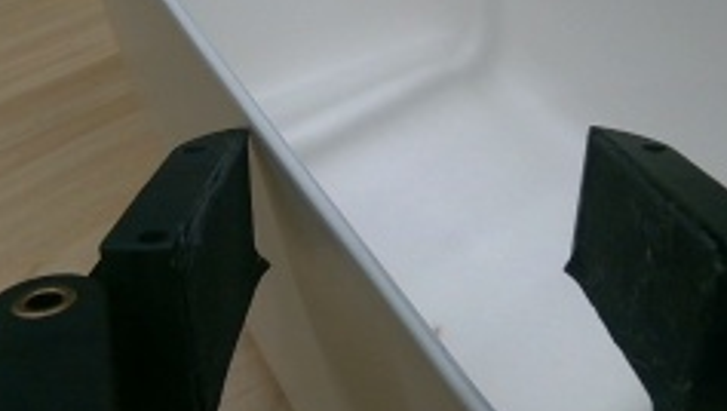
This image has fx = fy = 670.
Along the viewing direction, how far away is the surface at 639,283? around 93 millimeters
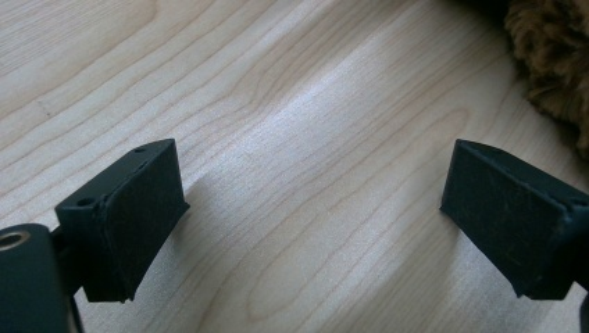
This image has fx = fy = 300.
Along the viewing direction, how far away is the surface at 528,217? around 66 millimeters
